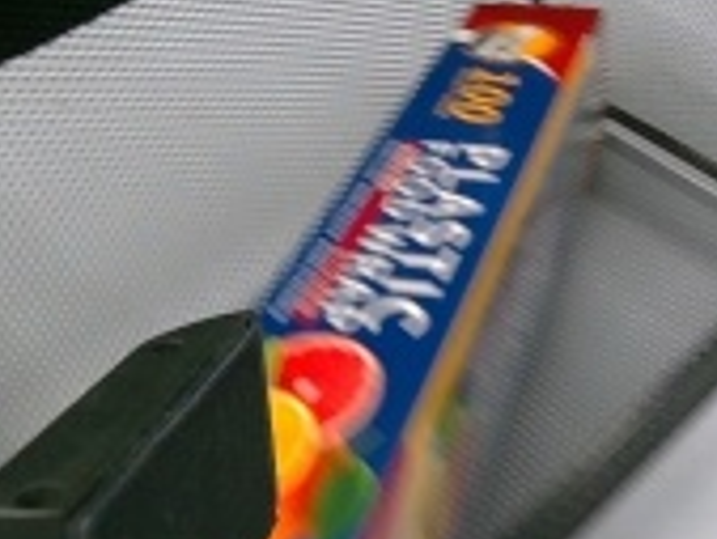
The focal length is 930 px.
**Question:** box visible?
**Answer:** Yes

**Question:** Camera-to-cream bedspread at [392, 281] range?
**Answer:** I'd need a view that shows the cream bedspread, and this one doesn't.

